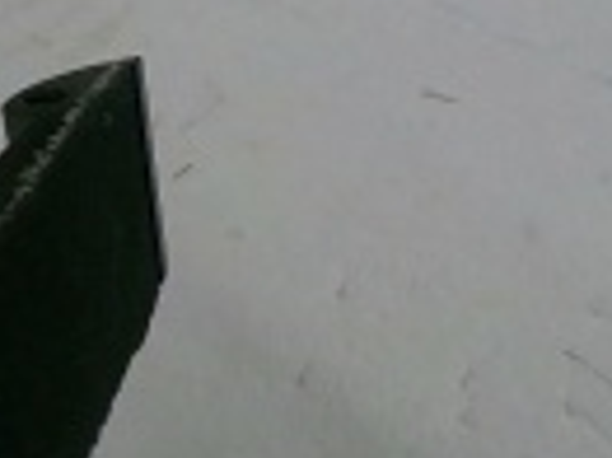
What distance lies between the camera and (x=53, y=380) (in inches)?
3.54

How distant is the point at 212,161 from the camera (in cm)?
20.9

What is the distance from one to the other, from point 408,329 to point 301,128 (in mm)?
53

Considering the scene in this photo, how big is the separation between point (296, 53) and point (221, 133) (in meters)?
0.028

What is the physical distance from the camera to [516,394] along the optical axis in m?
0.175

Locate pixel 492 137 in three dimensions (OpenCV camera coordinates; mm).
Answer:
(40, -19, 210)

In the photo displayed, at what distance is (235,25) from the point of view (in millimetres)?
233

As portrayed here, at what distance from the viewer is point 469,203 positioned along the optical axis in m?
0.200

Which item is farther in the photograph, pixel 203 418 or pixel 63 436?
pixel 203 418

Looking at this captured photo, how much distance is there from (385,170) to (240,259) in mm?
35

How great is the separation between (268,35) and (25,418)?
158 mm

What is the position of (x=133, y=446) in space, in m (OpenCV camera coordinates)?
(-0.028, 0.035, 0.172)

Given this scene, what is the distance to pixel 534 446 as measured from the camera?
169mm

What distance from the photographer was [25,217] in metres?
0.086

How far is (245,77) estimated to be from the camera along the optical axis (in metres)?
0.222

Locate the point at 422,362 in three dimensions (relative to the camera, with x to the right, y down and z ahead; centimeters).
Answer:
(2.1, 2.3, 17.9)

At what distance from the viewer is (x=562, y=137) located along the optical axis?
210mm

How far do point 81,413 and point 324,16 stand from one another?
0.509 ft

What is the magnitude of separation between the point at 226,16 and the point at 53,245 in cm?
15.2
